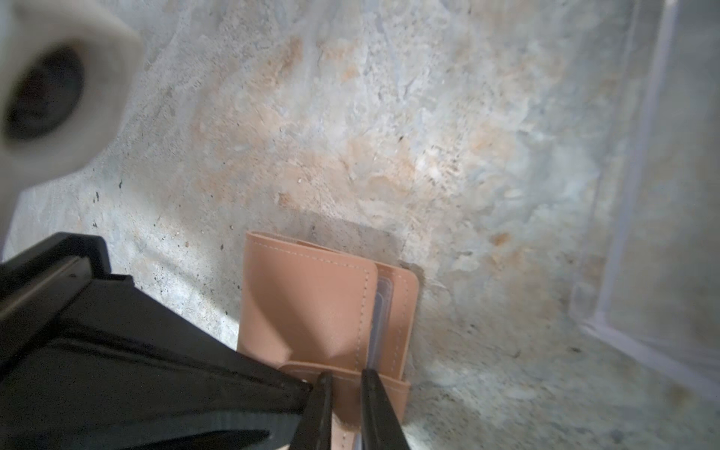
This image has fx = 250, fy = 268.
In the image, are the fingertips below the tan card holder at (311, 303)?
Yes.
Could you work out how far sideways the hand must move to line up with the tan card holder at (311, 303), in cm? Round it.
Maybe 2 cm left.
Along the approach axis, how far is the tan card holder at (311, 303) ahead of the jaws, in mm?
31 mm forward.
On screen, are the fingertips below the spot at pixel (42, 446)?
No.
